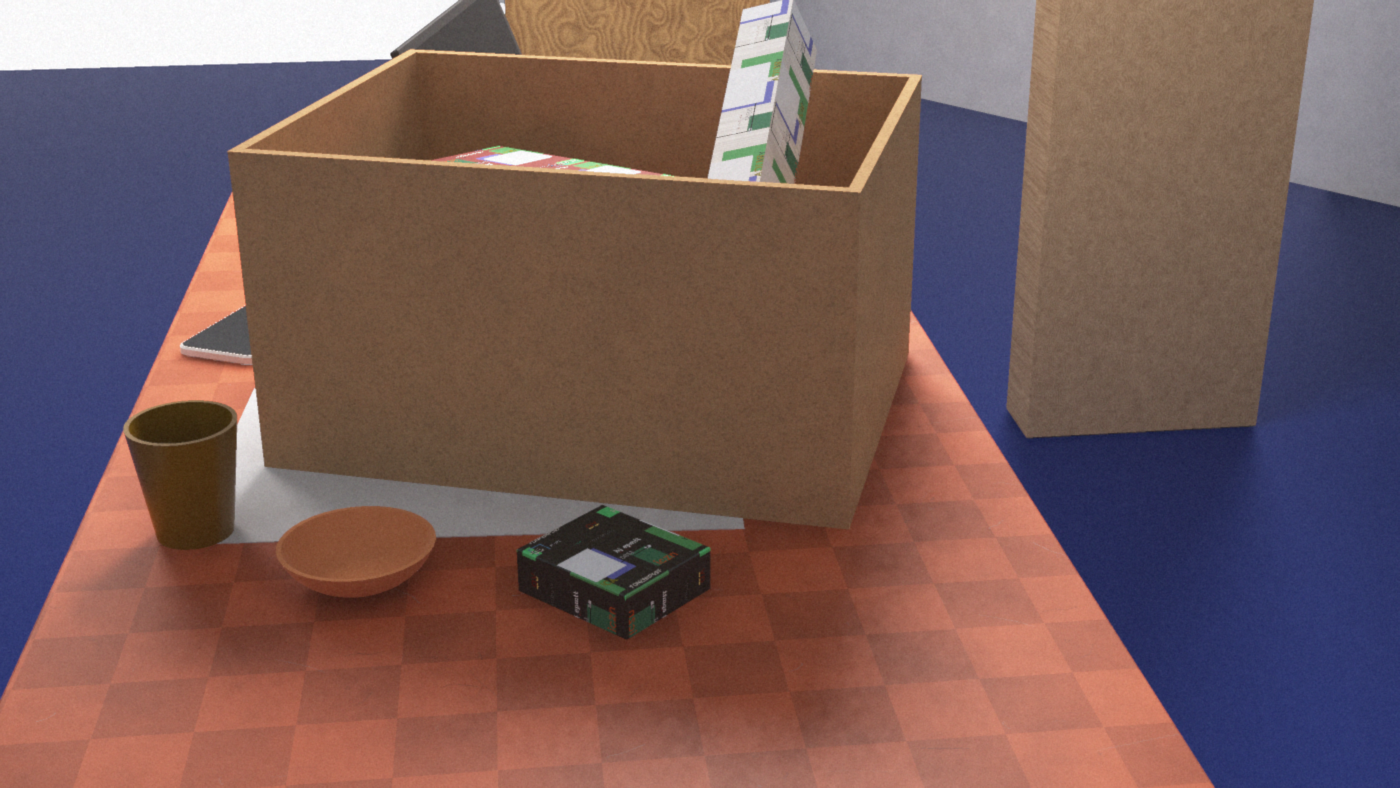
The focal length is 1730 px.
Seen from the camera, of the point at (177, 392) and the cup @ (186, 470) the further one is the point at (177, 392).
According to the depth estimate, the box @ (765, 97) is 1.14 m from the camera.
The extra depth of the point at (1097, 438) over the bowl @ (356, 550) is 1.92 m.
